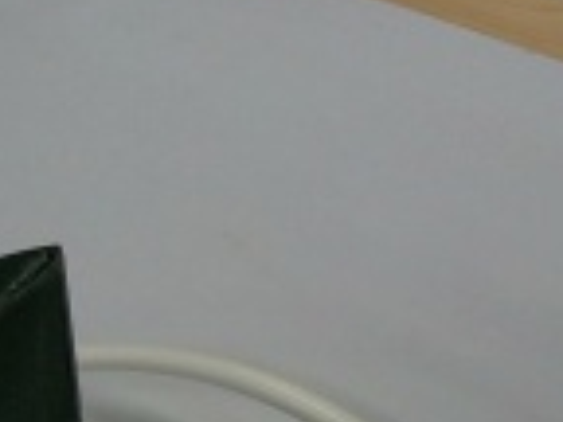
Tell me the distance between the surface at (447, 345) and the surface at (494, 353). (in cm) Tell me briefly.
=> About 1.5 cm, straight-line.
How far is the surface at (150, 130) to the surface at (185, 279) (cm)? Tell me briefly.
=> roughly 8.7 cm
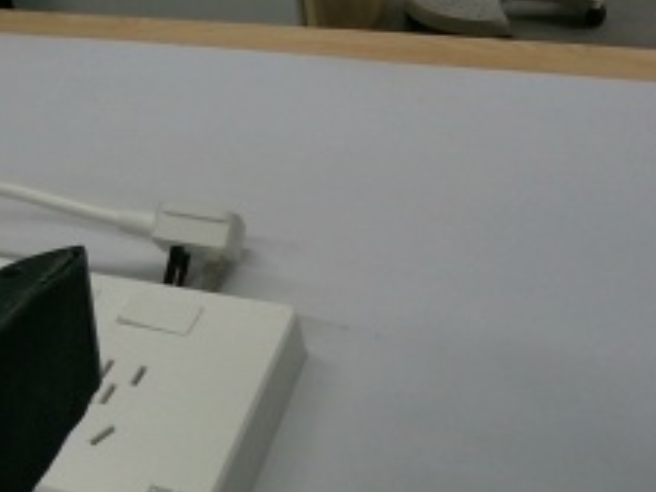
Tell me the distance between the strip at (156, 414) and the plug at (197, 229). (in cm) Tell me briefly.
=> About 8.3 cm, straight-line.
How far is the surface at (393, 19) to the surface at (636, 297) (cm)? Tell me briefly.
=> roughly 187.5 cm
